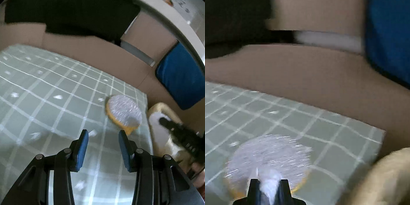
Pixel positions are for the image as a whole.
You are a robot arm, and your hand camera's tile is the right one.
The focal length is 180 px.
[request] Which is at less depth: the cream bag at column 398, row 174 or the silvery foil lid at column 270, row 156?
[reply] It's the cream bag.
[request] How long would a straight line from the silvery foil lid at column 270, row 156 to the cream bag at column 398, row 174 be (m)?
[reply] Estimated: 0.159 metres.
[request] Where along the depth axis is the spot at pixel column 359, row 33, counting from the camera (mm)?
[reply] I'd say 241 millimetres.
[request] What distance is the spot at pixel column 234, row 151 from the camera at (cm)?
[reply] Roughly 23.6 centimetres from the viewpoint.
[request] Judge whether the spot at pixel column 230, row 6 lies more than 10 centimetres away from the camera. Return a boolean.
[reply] True
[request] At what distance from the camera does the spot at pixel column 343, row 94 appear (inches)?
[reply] About 11.9 inches.
